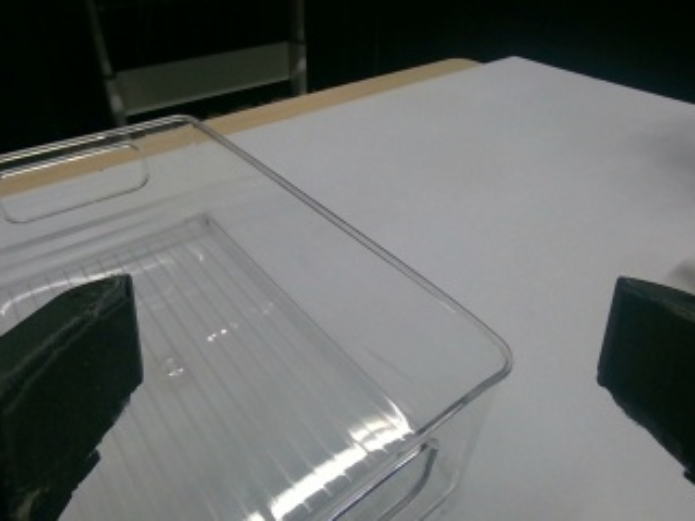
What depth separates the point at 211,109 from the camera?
200.7 centimetres

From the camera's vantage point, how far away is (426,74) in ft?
2.374

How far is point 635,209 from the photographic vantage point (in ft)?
1.273

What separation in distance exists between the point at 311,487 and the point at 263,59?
2050mm

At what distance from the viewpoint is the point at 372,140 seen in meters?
0.479

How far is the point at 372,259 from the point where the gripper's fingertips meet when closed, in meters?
0.088

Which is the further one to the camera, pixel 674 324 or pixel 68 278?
pixel 68 278

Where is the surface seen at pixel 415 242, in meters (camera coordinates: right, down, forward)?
(0.049, -0.013, 0.343)

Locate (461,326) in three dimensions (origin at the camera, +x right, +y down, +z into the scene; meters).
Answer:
(0.040, 0.024, 0.170)

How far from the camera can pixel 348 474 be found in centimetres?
20.3

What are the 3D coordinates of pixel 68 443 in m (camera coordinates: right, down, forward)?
(-0.039, 0.026, 0.064)

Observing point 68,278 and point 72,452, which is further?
point 68,278

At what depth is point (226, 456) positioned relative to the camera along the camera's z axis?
20.6cm

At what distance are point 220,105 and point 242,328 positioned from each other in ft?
6.418

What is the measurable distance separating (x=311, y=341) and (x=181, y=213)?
16.4 centimetres

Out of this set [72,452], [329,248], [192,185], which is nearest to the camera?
[72,452]

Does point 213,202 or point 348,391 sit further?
point 213,202

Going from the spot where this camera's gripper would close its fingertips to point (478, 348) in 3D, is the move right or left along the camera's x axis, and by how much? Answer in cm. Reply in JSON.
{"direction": "right", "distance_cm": 4.1}

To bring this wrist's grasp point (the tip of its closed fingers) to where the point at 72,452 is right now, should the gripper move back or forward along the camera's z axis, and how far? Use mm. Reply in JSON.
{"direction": "back", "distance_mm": 49}

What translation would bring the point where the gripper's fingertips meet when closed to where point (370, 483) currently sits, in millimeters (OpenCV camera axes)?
(1, 54, 17)

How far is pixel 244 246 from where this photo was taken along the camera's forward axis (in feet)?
1.075

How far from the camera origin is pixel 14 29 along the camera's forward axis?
3.534 feet

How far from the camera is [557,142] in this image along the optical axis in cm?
48.6

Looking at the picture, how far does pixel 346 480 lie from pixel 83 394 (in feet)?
0.516

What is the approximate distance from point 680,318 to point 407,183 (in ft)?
1.129

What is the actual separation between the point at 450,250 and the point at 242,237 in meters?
0.148

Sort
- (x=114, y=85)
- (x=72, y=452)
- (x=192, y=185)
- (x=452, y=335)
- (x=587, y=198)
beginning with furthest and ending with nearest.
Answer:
(x=114, y=85), (x=587, y=198), (x=192, y=185), (x=452, y=335), (x=72, y=452)
